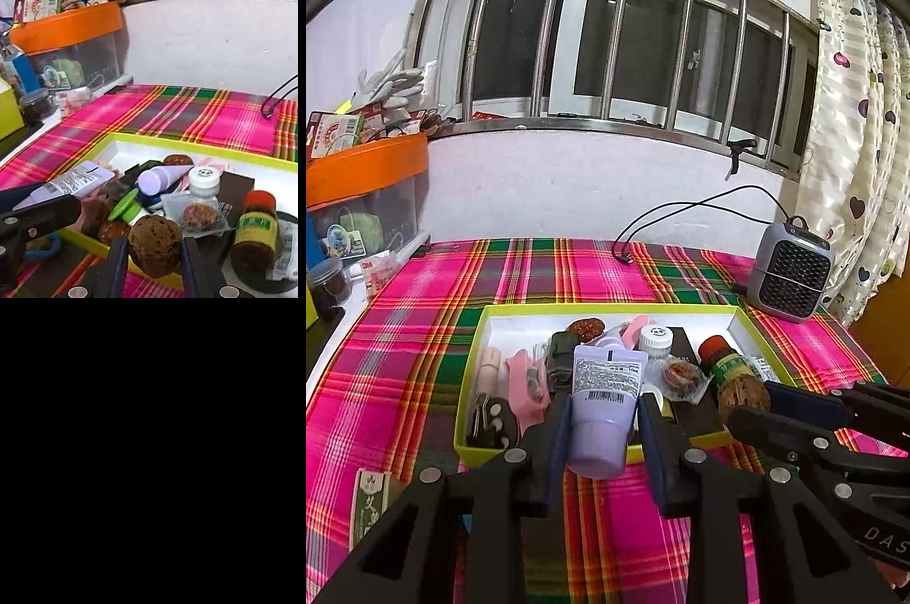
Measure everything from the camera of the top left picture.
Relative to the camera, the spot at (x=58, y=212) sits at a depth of 135 mm.
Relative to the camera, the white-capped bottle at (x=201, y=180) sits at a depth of 209 mm.
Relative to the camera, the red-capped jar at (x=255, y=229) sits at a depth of 154 mm.
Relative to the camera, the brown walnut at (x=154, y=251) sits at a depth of 110 mm.
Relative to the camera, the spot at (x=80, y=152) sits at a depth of 380 mm.
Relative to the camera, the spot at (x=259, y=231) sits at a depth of 153 mm.
